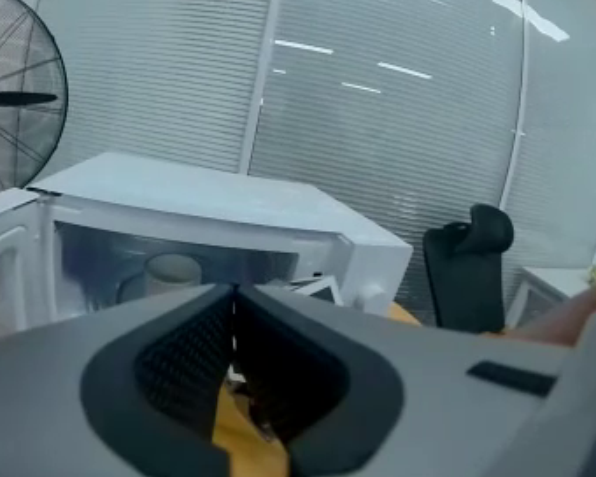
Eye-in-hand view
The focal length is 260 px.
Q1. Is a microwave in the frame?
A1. Yes

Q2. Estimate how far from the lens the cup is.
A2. 33 cm

